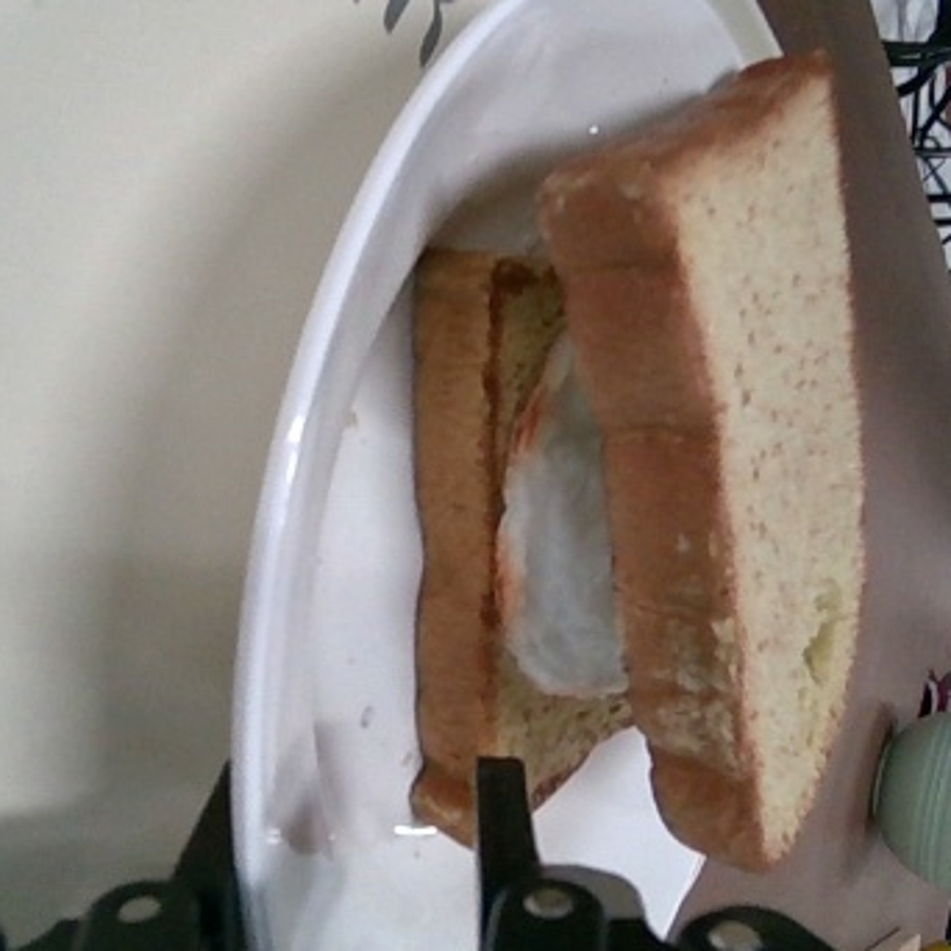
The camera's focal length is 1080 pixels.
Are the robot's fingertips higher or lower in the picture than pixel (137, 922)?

In the picture, the robot's fingertips appear higher than pixel (137, 922).

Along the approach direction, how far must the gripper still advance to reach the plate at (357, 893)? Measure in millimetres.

Along the gripper's pointing direction, the plate at (357, 893) lies ahead of the fingertips by 11 mm.

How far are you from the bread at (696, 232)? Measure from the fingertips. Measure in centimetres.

Distance from the claw tips to the bread at (696, 232) is estimated at 10.0 cm.

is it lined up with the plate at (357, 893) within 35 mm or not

yes

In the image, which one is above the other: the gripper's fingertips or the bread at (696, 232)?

The bread at (696, 232) appears above the gripper's fingertips in the image.

